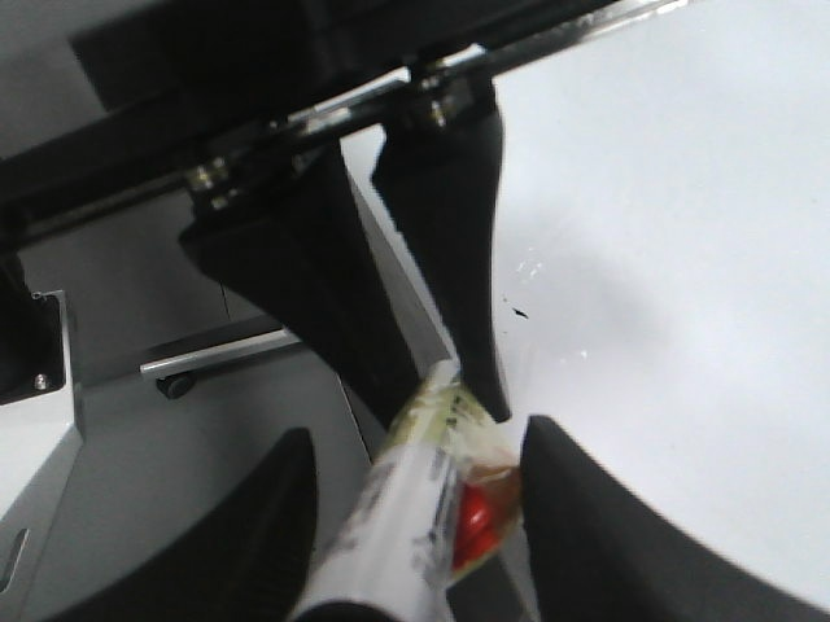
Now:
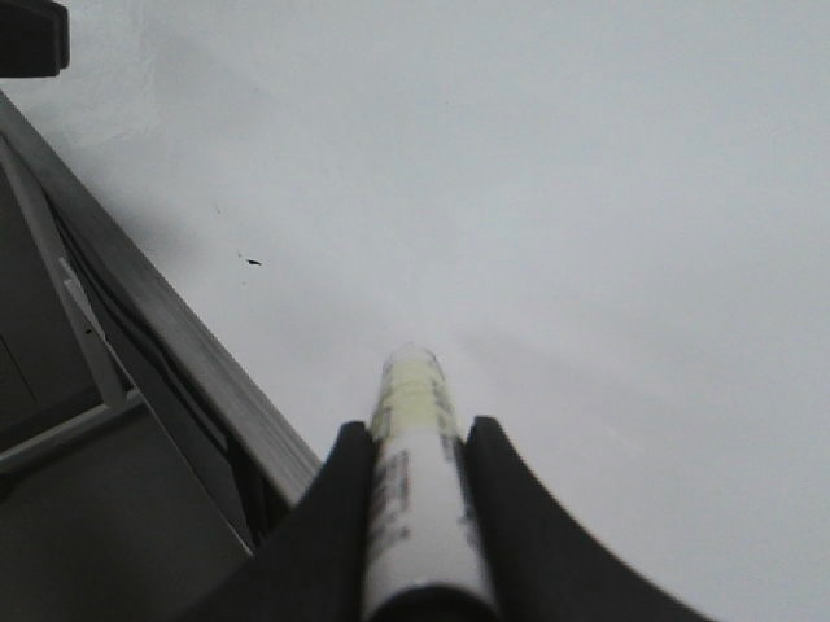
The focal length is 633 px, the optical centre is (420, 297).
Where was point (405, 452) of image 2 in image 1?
moved
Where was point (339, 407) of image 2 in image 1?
hidden
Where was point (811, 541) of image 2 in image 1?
out of view
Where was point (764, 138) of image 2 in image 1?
out of view
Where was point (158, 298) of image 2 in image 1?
[412, 314]
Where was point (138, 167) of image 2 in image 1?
hidden
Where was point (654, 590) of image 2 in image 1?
on the gripper
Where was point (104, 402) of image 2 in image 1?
[282, 329]
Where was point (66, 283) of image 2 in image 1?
hidden
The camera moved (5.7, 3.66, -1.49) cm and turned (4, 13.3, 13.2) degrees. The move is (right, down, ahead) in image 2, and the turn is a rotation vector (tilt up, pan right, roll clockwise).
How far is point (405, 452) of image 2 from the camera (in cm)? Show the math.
Same point in image 1: it moved, so can't triangulate
Estimated depth ≈ 10.0 cm
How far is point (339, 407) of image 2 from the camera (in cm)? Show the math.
Same point in image 1: hidden, so can't triangulate
Estimated depth ≈ 24.7 cm
